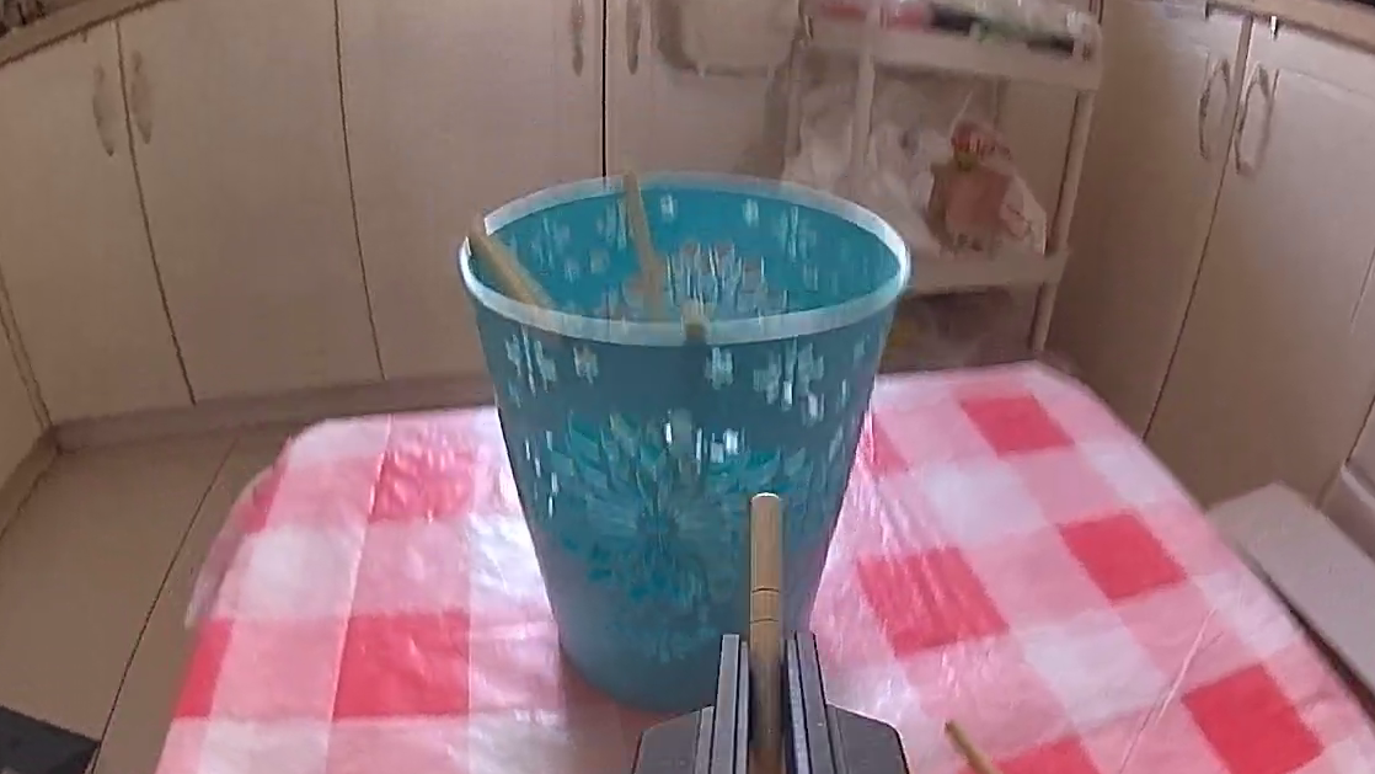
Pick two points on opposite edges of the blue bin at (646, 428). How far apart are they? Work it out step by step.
Physical span: about 10.4 cm
Edges: (514, 476), (872, 382)
Span in the image = sqrt((872 - 514)^2 + (476 - 382)^2) = 370 px
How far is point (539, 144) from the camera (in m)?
0.953
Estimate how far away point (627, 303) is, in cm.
27.5
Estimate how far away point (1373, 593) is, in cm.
55.1
